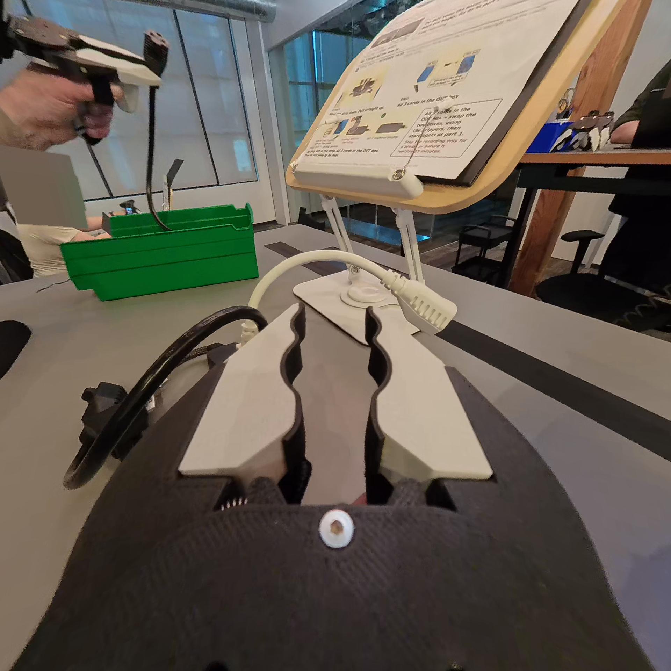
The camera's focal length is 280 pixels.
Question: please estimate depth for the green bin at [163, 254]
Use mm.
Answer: 458 mm, roughly.

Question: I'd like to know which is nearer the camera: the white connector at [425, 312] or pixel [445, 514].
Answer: That's pixel [445, 514].

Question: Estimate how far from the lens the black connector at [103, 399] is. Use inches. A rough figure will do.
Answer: 10 in.

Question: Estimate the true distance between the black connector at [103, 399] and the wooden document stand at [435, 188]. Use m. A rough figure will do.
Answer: Somewhere around 0.35 m.

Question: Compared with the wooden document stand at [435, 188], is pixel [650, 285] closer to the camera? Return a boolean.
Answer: False

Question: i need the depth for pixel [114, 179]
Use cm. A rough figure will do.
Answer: I'd estimate 388 cm.

